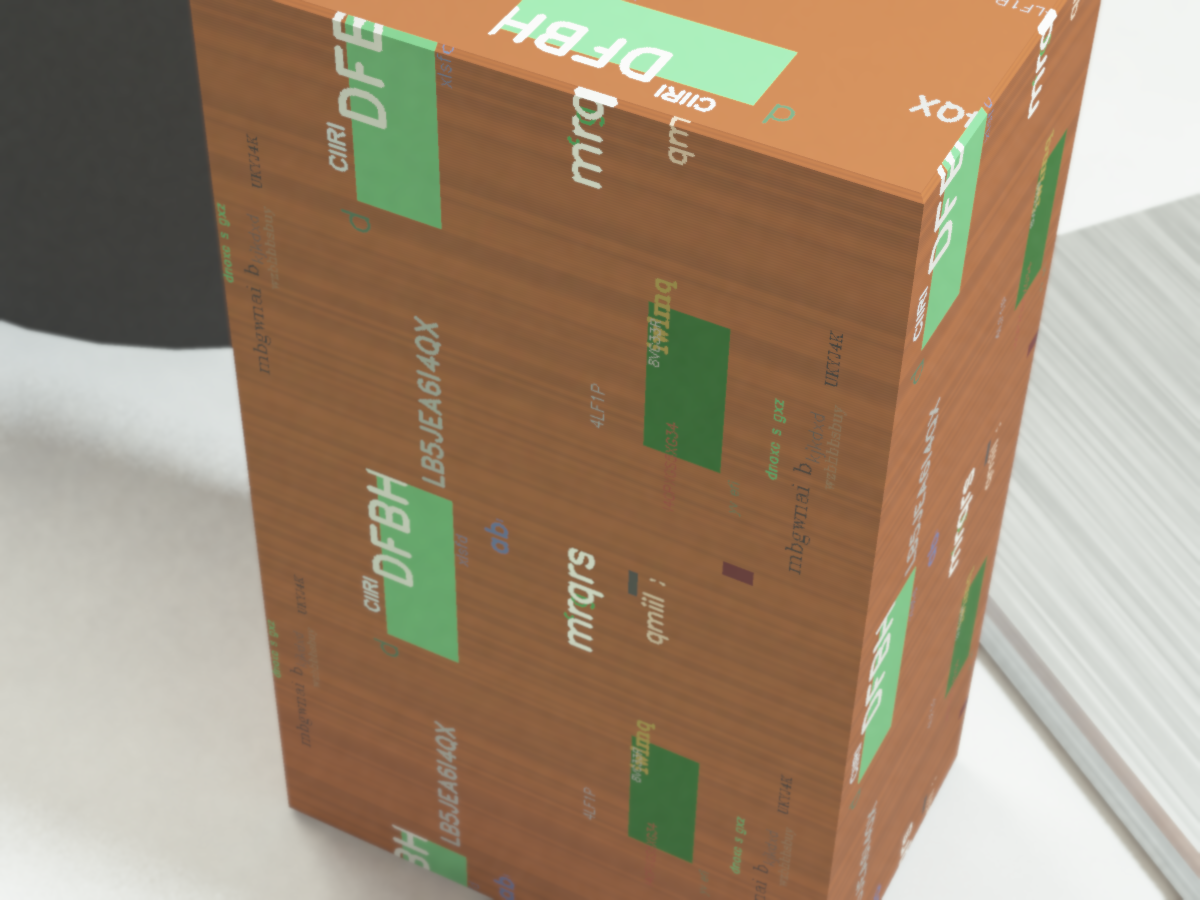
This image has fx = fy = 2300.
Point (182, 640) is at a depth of 43 centimetres.
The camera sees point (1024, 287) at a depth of 32 centimetres.
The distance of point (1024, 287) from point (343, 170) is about 10 centimetres.
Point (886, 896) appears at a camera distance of 39 centimetres.
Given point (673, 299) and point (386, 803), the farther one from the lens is point (386, 803).
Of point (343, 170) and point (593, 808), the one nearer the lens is point (343, 170).
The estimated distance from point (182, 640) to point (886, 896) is 14 centimetres.
